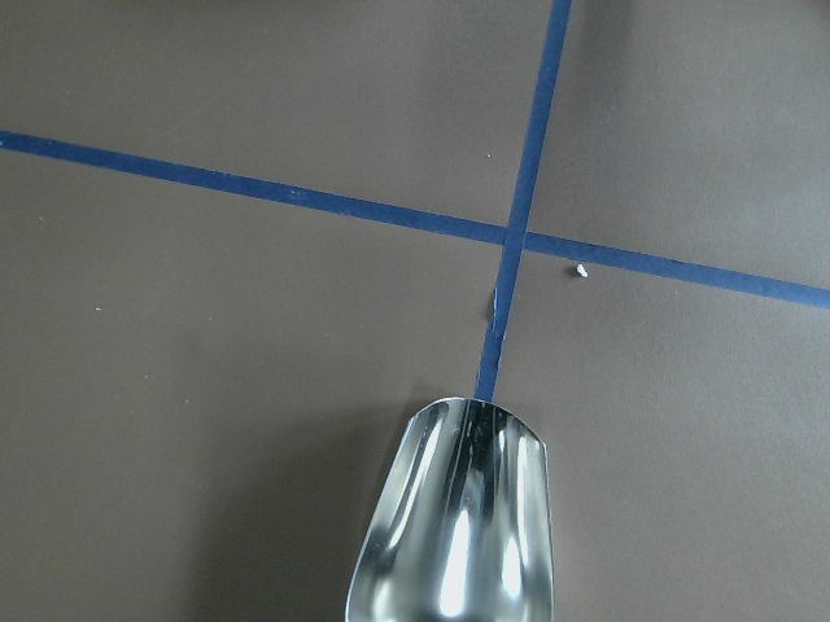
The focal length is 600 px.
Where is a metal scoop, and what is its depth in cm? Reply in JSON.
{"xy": [457, 547], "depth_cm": 28.9}
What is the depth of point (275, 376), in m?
0.322
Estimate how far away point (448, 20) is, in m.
0.328
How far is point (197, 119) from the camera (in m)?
0.328
